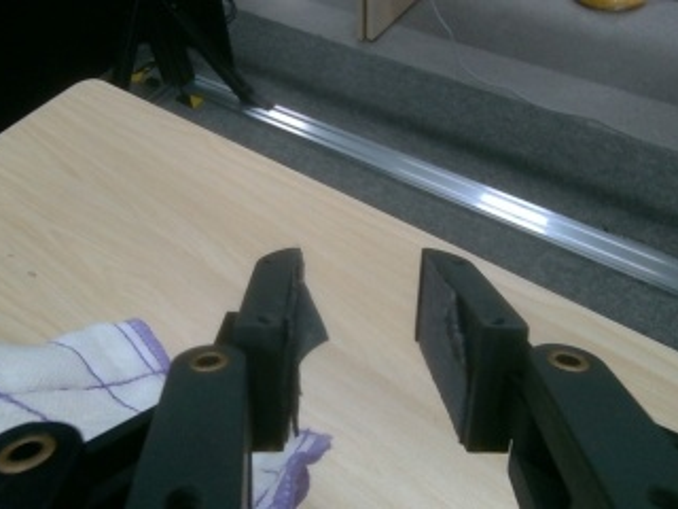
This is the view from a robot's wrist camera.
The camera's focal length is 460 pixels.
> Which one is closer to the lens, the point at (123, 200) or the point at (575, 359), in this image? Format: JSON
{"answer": "point at (575, 359)"}
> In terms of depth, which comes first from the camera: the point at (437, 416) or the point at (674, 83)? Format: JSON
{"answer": "point at (437, 416)"}
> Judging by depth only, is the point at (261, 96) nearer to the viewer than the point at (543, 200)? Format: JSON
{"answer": false}
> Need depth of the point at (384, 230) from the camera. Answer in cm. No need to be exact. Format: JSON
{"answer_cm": 37}
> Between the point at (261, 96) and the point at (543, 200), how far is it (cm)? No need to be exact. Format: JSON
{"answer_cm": 88}
